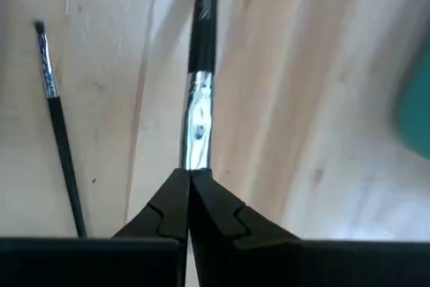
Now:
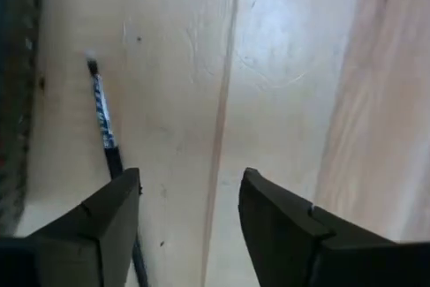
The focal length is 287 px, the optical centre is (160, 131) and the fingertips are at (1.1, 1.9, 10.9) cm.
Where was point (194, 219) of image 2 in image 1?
[120, 159]
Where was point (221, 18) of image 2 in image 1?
[144, 1]
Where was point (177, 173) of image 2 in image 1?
[107, 120]
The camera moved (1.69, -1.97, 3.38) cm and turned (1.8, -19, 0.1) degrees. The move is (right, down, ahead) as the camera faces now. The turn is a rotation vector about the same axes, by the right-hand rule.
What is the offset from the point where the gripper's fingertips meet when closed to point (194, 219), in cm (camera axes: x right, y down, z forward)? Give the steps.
Match in image 1: (120, 159)
Lens distortion: small
With the camera's turn undone = (120, 159) rotated by (-1.8, 19, -0.1) degrees = (216, 169)
Disparity in y = 169 - 219 = -50 px
Pixels from centre = 169 - 131 = 38 px
Depth = (focal length * move down - pixels from centre * move ahead) / disparity = (287 * (-1.97) - 38 * 3.38) / (-50) = (-565.39 - 128.44) / (-50) = -693.83 / (-50) = 13.9 cm
Right of the camera = (x - centre x) * depth / focal length = (194 - 160) * 13.9 / 287 = 1.6 cm
Down from the camera = (y - centre y) * depth / focal length = (219 - 131) * 13.9 / 287 = 4.3 cm
Offset = (right, down, depth) - fingertips = (1.6, 4.3, 13.9) - (1.1, 1.9, 10.9) = (0.5, 2.4, 3.0) cm
Between the fingers? no
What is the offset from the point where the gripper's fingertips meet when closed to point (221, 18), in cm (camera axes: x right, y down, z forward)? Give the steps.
Match in image 1: (144, 1)
Lens distortion: small
With the camera's turn undone = (144, 1) rotated by (-1.8, 19, -0.1) degrees = (241, 7)
Disparity in x = 241 - 221 = 20 px
Pixels from centre = 241 - 160 = 81 px
Depth = (focal length * move right - pixels from centre * move ahead) / disparity = (287 * 1.69 - 81 * 3.38) / 20 = (485.03 - 273.78) / 20 = 211.25 / 20 = 10.6 cm
Right of the camera = (x - centre x) * depth / focal length = (221 - 160) * 10.6 / 287 = 2.3 cm
Down from the camera = (y - centre y) * depth / focal length = (18 - 131) * 10.6 / 287 = -4.2 cm
Offset = (right, down, depth) - fingertips = (2.3, -4.2, 10.6) - (1.1, 1.9, 10.9) = (1.2, -6.1, -0.3) cm
Between the fingers? no
